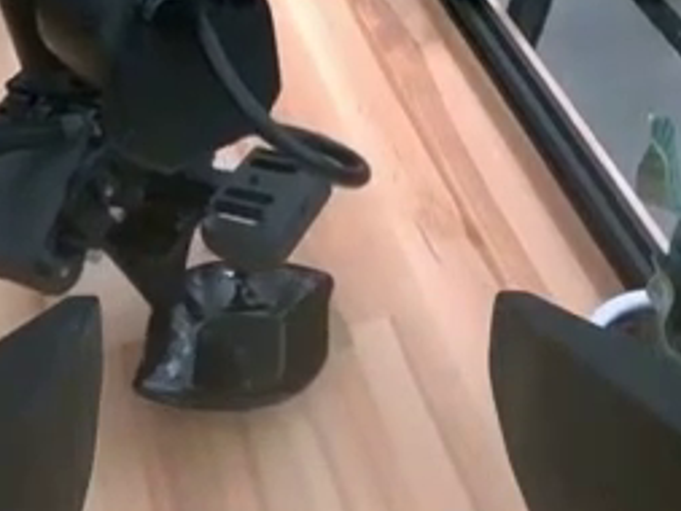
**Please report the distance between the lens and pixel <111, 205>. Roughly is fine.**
Around 13 inches.

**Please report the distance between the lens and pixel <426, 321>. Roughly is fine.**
Around 19 inches.

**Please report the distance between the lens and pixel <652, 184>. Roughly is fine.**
Around 11 inches.

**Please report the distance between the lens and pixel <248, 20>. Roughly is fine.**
Around 10 inches.

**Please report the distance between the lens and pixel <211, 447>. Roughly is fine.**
Around 16 inches.

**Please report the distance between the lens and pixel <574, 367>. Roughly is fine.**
Around 4 inches.

